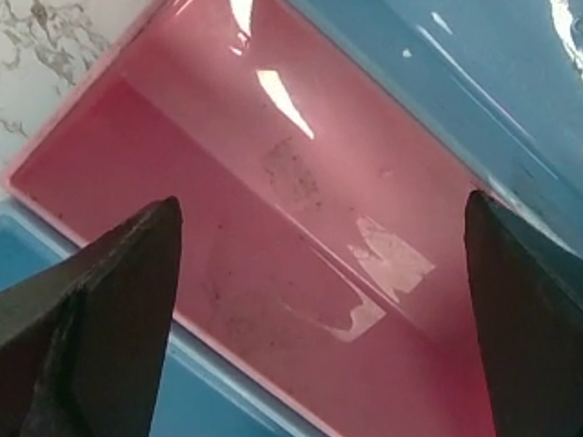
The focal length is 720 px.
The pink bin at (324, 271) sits 0.084 meters from the gripper's fingertips.
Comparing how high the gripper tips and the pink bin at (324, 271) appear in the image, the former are higher.
